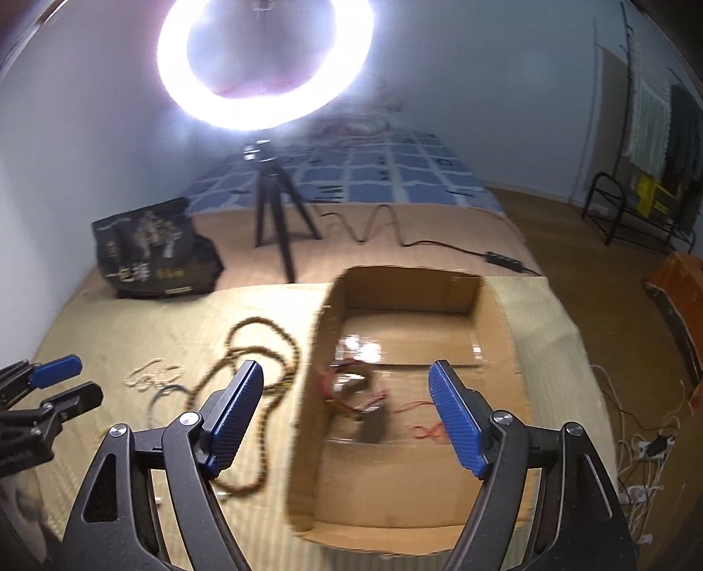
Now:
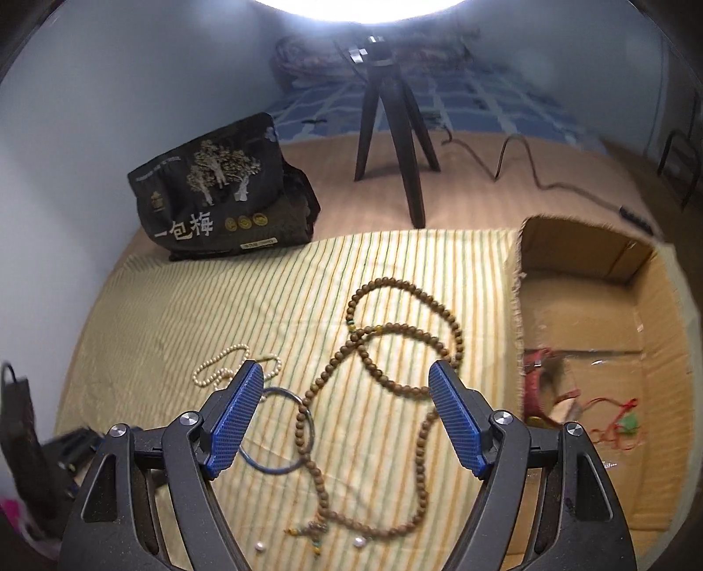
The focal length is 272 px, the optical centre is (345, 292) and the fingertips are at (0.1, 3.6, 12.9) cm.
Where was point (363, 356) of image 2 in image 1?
[233, 366]
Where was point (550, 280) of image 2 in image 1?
[380, 315]
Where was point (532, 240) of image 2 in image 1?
[360, 285]
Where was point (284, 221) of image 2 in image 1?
[195, 275]
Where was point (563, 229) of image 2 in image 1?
[384, 274]
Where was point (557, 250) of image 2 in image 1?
[382, 291]
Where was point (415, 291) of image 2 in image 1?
[274, 326]
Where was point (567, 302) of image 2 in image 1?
[395, 330]
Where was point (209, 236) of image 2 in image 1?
[145, 281]
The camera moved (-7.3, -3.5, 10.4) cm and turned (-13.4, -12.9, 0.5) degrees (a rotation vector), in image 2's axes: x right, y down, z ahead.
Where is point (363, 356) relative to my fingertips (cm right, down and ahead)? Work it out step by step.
In image 1: (233, 366)
Lens distortion: too large to triangulate
Estimated depth ~ 20.4 cm
Right of the camera = (x - centre x) * depth / focal length = (363 - 345) * 20.4 / 272 = 1.3 cm
Down from the camera = (y - centre y) * depth / focal length = (356 - 292) * 20.4 / 272 = 4.8 cm
From the fingertips = (right, down, depth) - fingertips = (1.3, 4.8, 20.4) - (0.1, 3.6, 12.9) = (1.2, 1.2, 7.5) cm
Would the fingertips close on that exact spot? no
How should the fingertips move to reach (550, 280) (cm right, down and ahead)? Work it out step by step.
In image 1: (380, 315)
Lens distortion: too large to triangulate
Estimated depth ~ 19.1 cm
Right of the camera ~ 18.2 cm
Down from the camera ~ -1.0 cm
From the fingertips = (right, down, depth) - fingertips = (18.2, -1.0, 19.1) - (0.1, 3.6, 12.9) = (18.1, -4.6, 6.2) cm
Would the fingertips close on that exact spot? no
